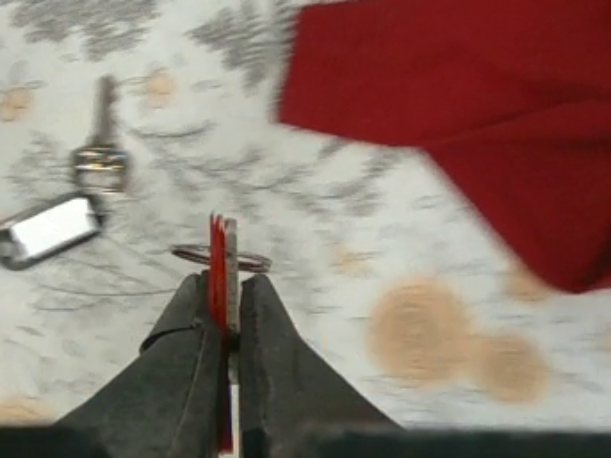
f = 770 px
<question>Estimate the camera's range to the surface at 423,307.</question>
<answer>It's roughly 13.1 inches from the lens.</answer>
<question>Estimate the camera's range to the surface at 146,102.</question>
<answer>It's roughly 12.9 inches from the lens.</answer>
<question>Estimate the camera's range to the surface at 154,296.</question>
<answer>It's roughly 12.2 inches from the lens.</answer>
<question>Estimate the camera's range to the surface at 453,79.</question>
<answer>It's roughly 13.6 inches from the lens.</answer>
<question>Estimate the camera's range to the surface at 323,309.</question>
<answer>It's roughly 12.8 inches from the lens.</answer>
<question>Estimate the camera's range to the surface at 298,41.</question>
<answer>It's roughly 13.3 inches from the lens.</answer>
